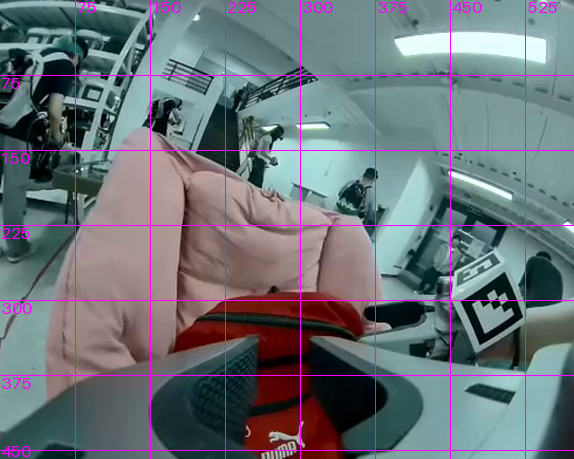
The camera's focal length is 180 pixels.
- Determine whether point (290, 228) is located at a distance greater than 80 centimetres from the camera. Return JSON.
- {"answer": false}
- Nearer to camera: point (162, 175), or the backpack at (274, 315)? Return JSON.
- {"answer": "backpack at (274, 315)"}
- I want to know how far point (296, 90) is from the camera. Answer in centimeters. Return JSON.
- {"answer_cm": 350}
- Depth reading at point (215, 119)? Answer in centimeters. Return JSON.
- {"answer_cm": 497}
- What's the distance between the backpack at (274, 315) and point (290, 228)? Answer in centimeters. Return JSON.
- {"answer_cm": 23}
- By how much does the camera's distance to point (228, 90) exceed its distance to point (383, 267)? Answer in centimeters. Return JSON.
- {"answer_cm": 196}
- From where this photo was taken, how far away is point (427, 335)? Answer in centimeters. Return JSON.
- {"answer_cm": 15}
